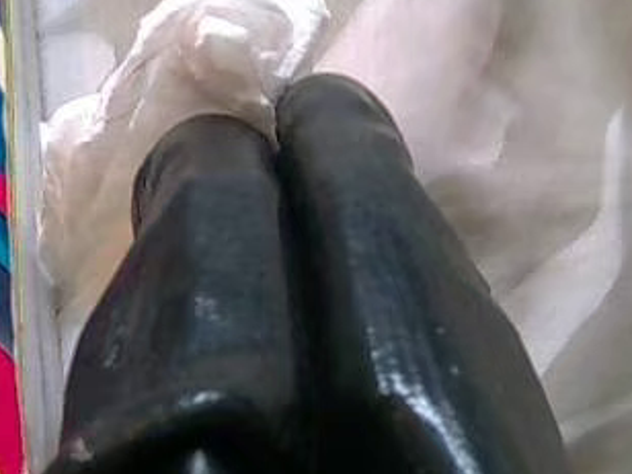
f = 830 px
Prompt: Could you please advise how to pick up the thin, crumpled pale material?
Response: Pinch a raised fold gently and lift slowly, since it looks thin and could tear or slip.

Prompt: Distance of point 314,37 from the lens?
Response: Somewhere near 10.9 centimetres.

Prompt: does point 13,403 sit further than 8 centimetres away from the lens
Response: yep

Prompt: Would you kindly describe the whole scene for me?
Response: Two glossy black, rounded shapes extend side by side from the bottom of the view, probably the gripper's fingers. Crumpled, whitish, translucent material lies at their tips, and a wrinkled pale surface fills much of the background. A strip of bright colours shows along the left edge.

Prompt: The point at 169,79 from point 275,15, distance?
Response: Around 1.7 centimetres.

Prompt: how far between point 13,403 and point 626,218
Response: It comes to 8.9 centimetres.

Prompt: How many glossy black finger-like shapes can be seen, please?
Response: There are two glossy black finger-like shapes.

